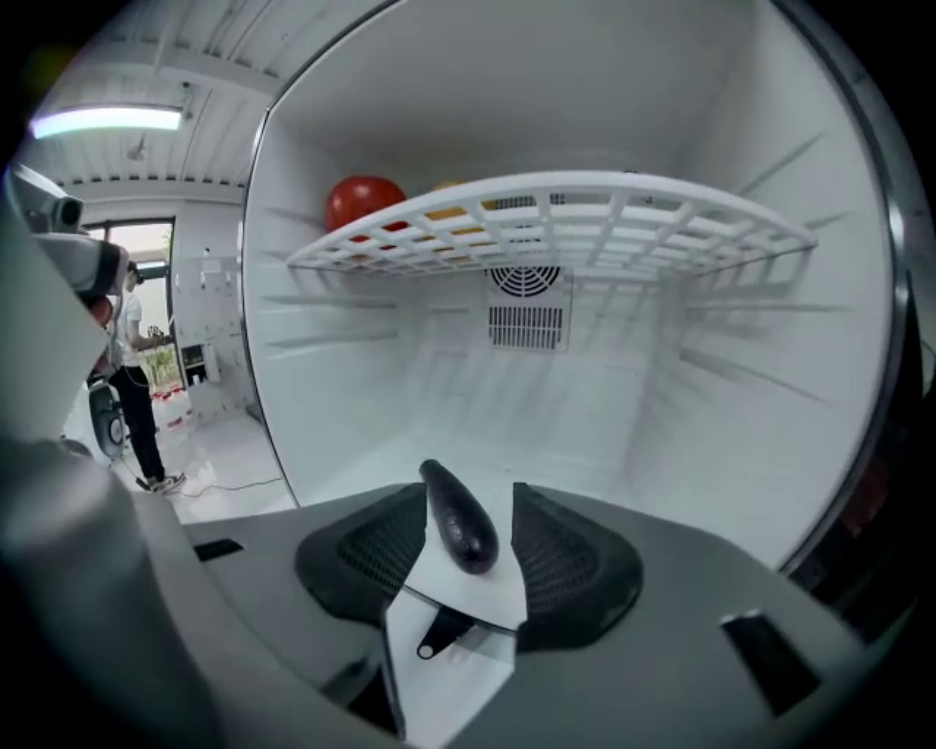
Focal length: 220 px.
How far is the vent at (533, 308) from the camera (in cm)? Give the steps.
Actual size ≈ 9.6 cm
Endpoints: (488, 310), (568, 308)
Size in the image = √((568 − 488)² + (310 − 308)²) = 80 px
Distance = focal length × actual size ÷ size in the image = 220 × 9.6 ÷ 80 = 26.4 cm
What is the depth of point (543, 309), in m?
0.244
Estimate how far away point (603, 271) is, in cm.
20.8
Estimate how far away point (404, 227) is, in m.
0.175
